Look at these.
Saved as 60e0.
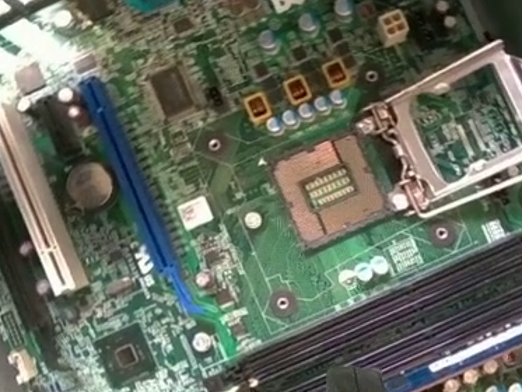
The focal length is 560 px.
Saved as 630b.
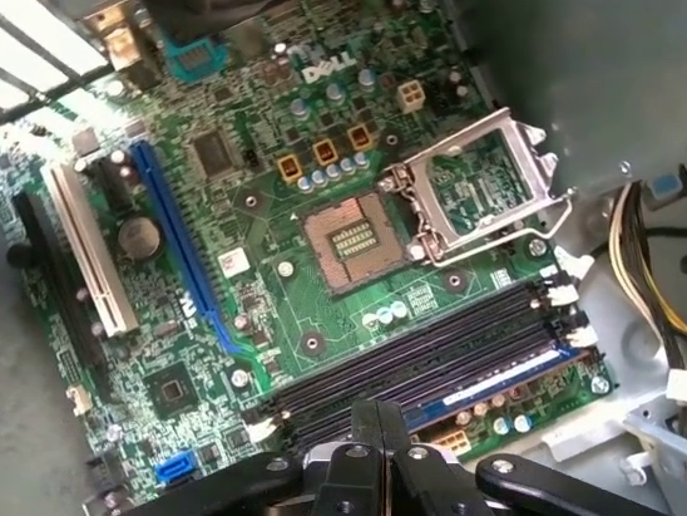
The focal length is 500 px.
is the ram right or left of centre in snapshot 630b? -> Right
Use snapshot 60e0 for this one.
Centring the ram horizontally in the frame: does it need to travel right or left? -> Left
